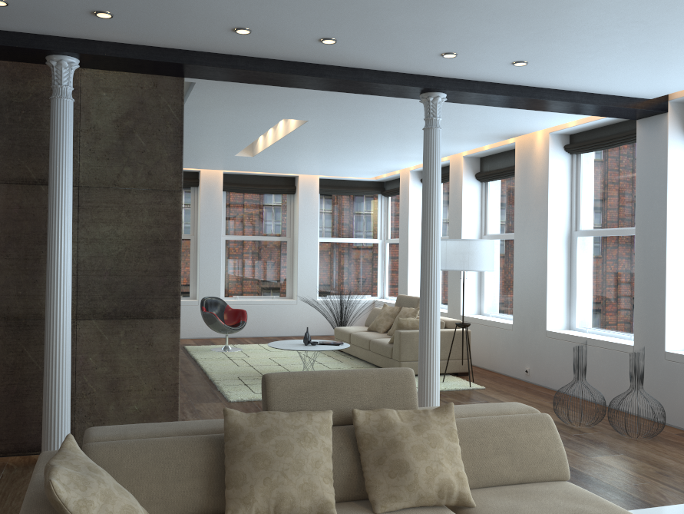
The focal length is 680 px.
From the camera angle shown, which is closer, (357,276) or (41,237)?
(41,237)

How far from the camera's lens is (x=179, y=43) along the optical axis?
4784 millimetres

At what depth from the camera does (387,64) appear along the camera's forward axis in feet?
17.3

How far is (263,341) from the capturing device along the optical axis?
11862 millimetres

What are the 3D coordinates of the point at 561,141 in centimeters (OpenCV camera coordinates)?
(261, -137, 814)

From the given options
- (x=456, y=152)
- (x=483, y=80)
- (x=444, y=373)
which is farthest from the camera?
(x=456, y=152)

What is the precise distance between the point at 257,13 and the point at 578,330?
560 cm

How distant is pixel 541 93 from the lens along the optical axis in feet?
19.5

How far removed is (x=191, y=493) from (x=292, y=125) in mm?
5829

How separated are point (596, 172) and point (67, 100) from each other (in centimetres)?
575

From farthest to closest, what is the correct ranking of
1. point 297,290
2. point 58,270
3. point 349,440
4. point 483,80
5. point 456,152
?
point 297,290, point 456,152, point 483,80, point 58,270, point 349,440

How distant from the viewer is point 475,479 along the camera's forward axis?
333 cm

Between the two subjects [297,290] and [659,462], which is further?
[297,290]

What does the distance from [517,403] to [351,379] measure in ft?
3.56

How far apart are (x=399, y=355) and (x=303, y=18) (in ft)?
16.8

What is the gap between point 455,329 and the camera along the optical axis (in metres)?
8.15

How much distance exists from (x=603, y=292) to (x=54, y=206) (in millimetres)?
5783

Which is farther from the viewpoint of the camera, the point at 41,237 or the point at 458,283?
the point at 458,283

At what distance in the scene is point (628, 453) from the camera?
539 centimetres

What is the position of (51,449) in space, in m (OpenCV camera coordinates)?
(-2.05, 1.35, 4.76)

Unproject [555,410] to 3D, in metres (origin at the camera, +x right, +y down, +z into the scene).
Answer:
(1.95, 1.41, 6.29)

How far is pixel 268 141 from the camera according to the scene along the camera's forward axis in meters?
9.35

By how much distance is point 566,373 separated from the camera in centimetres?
773
